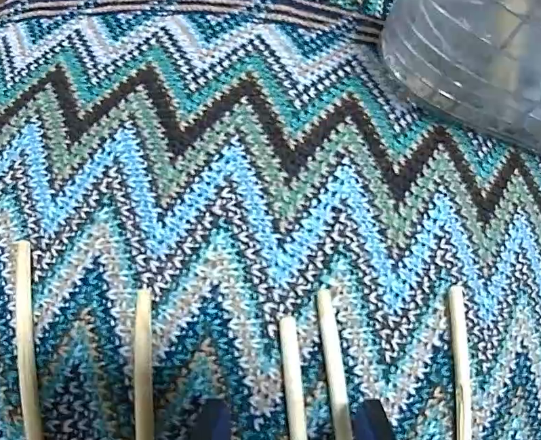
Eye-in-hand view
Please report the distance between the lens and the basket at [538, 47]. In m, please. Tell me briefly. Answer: The basket at [538, 47] has a depth from the camera of 0.131 m.
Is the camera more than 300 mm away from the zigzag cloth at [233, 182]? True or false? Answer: false
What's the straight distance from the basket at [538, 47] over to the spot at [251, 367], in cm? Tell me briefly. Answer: The basket at [538, 47] and the spot at [251, 367] are 16.4 cm apart.
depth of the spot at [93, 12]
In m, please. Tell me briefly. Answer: The spot at [93, 12] lies at roughly 0.190 m from the camera.
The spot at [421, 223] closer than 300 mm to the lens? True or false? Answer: true
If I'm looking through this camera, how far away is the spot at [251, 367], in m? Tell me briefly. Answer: From the lens, the spot at [251, 367] is about 0.129 m away.
